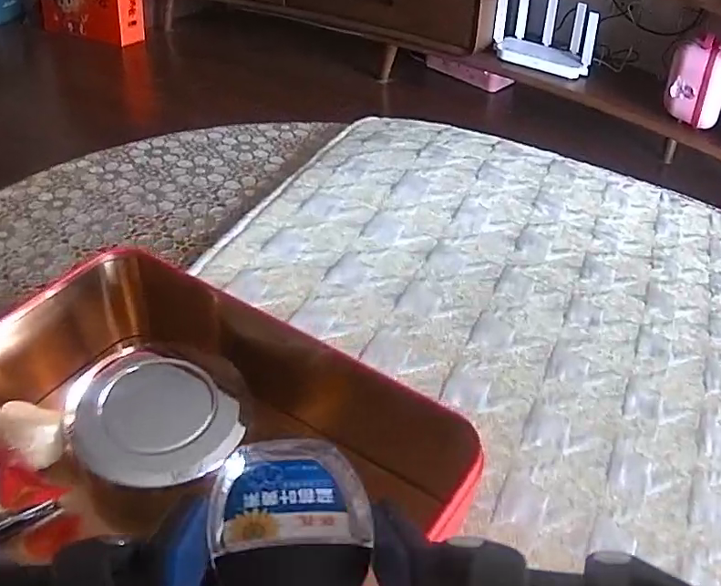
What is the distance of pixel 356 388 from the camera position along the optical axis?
247 mm

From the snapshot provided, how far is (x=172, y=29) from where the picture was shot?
2.15 metres

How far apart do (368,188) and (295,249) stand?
0.08m

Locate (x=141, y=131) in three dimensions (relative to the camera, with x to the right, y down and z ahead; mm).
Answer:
(-528, -404, 1579)

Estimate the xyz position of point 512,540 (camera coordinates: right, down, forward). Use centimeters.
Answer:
(6.3, 9.8, 25.7)

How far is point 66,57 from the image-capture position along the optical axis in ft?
6.65

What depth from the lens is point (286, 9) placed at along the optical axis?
1837 mm

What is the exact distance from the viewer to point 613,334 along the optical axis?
14.22 inches

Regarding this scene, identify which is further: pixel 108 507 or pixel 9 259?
pixel 9 259

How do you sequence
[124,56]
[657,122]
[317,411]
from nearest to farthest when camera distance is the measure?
1. [317,411]
2. [657,122]
3. [124,56]

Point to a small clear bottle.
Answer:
[290, 507]

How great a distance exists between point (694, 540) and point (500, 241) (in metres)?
0.22

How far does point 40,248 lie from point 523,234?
306 millimetres

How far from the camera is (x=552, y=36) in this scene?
1.66m

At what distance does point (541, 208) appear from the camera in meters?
0.44

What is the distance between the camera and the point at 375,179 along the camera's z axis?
1.473 ft

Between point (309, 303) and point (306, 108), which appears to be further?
point (306, 108)
